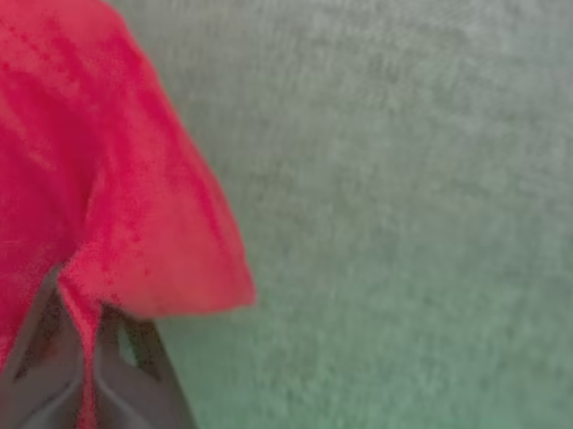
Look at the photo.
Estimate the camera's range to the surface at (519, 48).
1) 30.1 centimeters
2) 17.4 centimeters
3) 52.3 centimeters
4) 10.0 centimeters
4
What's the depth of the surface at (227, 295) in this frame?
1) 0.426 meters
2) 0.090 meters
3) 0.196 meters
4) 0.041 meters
2
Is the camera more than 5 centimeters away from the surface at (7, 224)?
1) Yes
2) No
1
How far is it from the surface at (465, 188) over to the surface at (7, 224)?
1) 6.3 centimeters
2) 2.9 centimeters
1
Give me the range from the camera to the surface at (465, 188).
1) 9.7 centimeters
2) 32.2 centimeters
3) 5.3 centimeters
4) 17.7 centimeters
1
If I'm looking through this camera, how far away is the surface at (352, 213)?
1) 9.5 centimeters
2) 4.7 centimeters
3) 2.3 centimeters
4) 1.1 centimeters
1
